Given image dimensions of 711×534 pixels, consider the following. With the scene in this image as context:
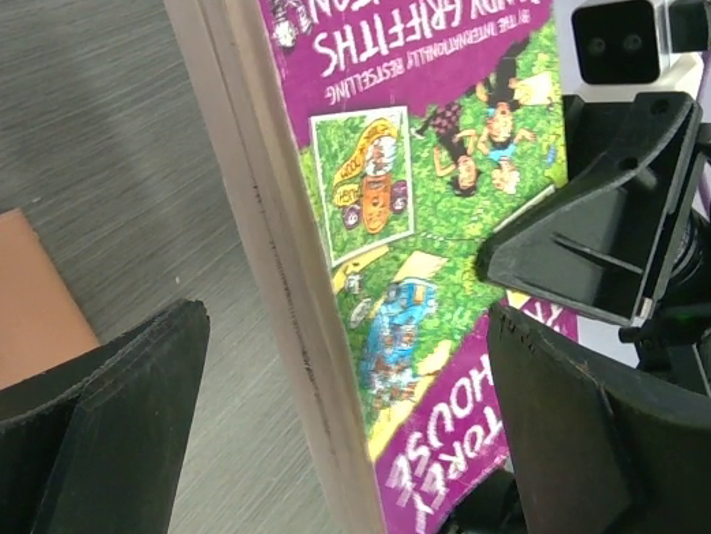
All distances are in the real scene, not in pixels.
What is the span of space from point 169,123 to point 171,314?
0.803 ft

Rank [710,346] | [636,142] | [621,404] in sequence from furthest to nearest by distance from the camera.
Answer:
1. [710,346]
2. [636,142]
3. [621,404]

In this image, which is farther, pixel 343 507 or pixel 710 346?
pixel 710 346

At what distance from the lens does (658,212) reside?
0.665 feet

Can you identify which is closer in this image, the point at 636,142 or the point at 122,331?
the point at 636,142

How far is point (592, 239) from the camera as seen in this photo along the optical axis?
204 millimetres

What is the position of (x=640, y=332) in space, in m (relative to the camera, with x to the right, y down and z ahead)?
(0.161, 0.037, 0.302)

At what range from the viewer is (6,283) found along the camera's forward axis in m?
0.253

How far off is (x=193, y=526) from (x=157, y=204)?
0.659ft

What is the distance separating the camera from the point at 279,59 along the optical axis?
0.393 feet

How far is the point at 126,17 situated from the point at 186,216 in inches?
4.94

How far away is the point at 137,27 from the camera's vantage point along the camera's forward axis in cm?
32.2

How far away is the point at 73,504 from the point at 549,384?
0.082 metres

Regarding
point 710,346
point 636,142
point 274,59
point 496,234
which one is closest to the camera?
point 274,59

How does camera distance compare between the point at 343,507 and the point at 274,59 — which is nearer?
the point at 274,59

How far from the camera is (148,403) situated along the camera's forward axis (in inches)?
4.12

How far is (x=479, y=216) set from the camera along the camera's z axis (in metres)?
0.177

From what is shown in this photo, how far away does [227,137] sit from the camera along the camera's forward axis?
13.8cm

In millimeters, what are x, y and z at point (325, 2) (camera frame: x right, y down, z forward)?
(-7, -63, 124)

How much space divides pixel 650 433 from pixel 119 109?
0.324 m

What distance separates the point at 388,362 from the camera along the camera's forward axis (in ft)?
0.528

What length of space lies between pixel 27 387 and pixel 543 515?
0.314 feet

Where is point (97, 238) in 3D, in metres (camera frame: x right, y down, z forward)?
(-0.146, -0.016, 0.303)
